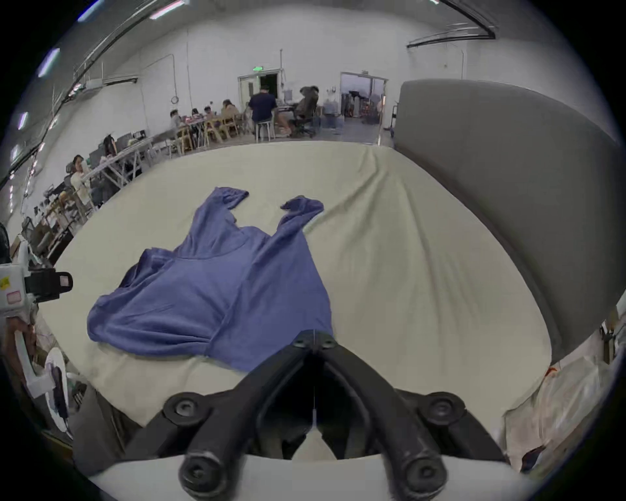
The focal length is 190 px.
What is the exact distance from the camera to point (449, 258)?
345 millimetres

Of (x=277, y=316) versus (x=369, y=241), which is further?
(x=369, y=241)

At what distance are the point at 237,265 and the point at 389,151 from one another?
3.729 feet

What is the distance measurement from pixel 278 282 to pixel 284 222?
17.2cm

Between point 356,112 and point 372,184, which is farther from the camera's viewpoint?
point 356,112

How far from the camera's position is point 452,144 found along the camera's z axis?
1.798ft

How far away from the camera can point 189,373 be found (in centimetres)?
18.2

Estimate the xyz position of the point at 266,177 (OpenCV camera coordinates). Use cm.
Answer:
(-17.2, -27.1, 63.9)

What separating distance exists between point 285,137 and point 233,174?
3.796 m

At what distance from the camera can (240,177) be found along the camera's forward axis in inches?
25.51

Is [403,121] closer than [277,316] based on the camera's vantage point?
No

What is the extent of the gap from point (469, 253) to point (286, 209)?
48.7cm

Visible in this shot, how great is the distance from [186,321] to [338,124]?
629.3cm

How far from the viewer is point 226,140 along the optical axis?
412.8cm

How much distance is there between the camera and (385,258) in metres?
0.346

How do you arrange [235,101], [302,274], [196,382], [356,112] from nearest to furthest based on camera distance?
[196,382], [302,274], [235,101], [356,112]

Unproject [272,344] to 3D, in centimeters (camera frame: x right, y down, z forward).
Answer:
(-5.4, 12.4, 22.1)

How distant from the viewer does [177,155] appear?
3.664 m

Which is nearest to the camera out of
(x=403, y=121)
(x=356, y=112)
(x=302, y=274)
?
(x=302, y=274)

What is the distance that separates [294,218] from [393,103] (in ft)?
25.390

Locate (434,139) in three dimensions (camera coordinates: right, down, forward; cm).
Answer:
(58.2, -53.1, 65.5)

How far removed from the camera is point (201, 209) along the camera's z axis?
455 millimetres

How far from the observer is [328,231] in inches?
15.92
